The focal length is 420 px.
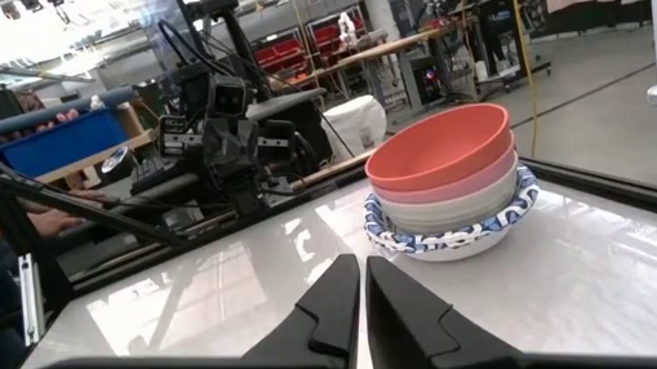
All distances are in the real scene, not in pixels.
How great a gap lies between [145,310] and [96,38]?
14.990ft

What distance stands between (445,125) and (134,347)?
0.469 m

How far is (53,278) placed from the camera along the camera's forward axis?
0.705m

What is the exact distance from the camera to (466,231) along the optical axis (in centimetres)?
40.1

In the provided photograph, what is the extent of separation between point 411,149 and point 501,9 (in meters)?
4.756

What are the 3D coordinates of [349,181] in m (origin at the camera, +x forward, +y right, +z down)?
(0.831, 0.040, -0.006)

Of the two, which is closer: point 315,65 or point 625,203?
point 625,203

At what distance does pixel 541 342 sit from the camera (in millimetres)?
313

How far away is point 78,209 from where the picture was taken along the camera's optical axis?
71.9cm

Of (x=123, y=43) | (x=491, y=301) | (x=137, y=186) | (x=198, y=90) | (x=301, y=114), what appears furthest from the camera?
(x=123, y=43)

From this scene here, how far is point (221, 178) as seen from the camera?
76.5 cm

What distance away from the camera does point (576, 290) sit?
352 millimetres

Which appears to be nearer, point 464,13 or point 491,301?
point 491,301

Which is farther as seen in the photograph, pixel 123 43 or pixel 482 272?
pixel 123 43

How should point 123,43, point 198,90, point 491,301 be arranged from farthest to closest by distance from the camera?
point 123,43 → point 198,90 → point 491,301

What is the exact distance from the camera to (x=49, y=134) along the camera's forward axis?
211.5 centimetres

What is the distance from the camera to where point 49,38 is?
4052mm

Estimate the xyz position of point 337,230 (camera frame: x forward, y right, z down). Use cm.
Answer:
(62.8, 1.3, 6.9)

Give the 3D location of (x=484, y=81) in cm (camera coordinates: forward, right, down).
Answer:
(450.3, 165.9, -109.0)

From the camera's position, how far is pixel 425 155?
496 millimetres

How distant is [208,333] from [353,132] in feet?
10.197

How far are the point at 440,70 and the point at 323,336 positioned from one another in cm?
501.6

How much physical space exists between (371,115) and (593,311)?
3245 millimetres
